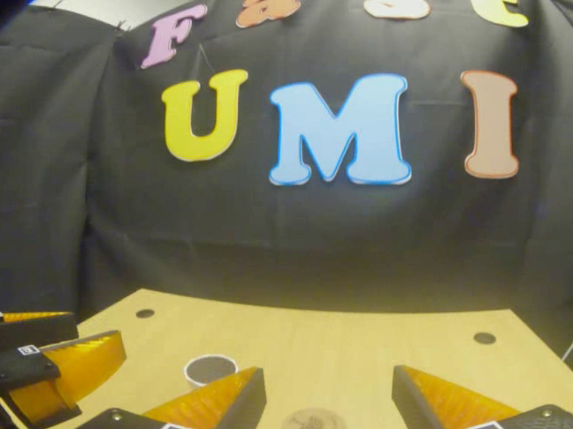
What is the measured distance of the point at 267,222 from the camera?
0.77 metres

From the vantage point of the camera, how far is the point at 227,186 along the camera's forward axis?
802mm

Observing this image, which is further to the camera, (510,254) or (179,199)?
(179,199)

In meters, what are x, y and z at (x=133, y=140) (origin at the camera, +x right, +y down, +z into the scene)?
(-0.565, -0.311, 0.898)

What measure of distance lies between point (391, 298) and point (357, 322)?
0.403ft

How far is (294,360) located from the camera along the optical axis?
1.550ft

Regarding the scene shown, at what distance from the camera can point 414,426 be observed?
7.9 cm

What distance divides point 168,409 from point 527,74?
916mm

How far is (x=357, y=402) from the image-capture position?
1.089ft

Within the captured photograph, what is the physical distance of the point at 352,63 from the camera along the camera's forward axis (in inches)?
25.15

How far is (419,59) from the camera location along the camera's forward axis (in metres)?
0.57

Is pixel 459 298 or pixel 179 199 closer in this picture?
pixel 459 298

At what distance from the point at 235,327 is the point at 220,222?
34.4 centimetres

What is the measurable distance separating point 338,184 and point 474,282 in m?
0.45

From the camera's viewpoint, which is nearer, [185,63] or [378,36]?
[378,36]

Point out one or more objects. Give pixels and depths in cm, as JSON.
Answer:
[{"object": "round brown coaster", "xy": [314, 427], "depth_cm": 28.1}, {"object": "cup", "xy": [210, 369], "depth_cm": 35.5}]

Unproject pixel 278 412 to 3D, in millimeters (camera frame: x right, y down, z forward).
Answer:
(-27, 325, 322)

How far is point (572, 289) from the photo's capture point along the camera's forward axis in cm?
43.1
